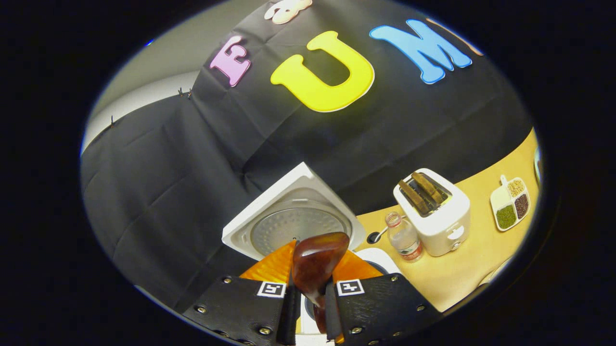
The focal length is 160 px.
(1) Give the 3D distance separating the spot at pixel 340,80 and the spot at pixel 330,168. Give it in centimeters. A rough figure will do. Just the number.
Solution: 37
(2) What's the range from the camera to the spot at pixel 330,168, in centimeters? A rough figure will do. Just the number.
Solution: 59
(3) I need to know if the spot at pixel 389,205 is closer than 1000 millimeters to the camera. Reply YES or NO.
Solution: YES
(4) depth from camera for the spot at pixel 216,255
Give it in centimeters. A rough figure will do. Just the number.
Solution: 76
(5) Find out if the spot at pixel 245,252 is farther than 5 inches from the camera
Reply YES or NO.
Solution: YES
